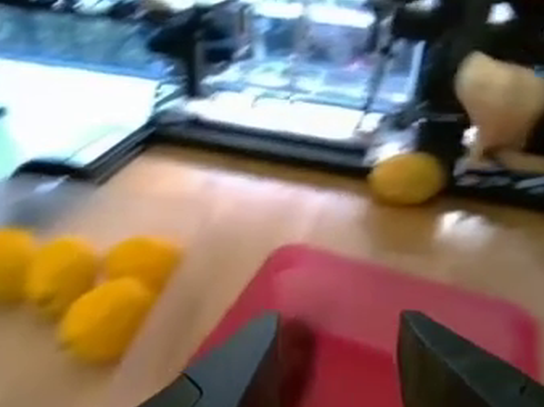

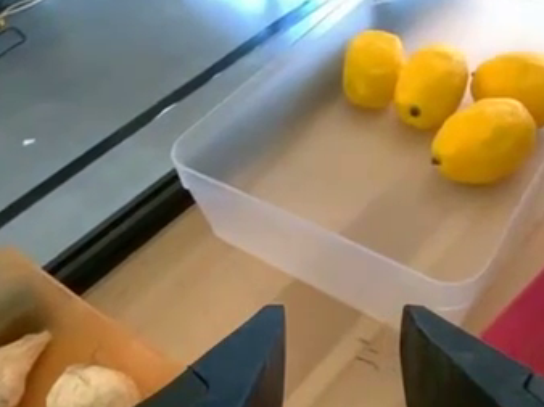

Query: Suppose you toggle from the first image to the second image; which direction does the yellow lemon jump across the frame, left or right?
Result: right
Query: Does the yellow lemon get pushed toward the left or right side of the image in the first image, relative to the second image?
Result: left
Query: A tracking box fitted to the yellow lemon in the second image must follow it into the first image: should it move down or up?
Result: down
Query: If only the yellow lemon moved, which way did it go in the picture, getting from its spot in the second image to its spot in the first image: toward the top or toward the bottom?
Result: toward the bottom
